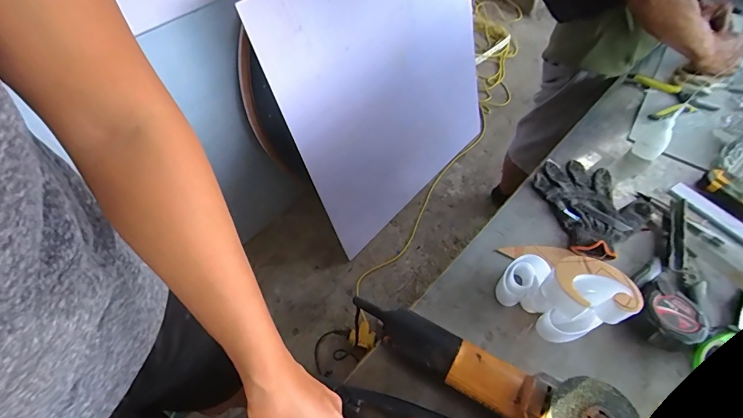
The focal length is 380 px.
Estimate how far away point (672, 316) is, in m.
0.487
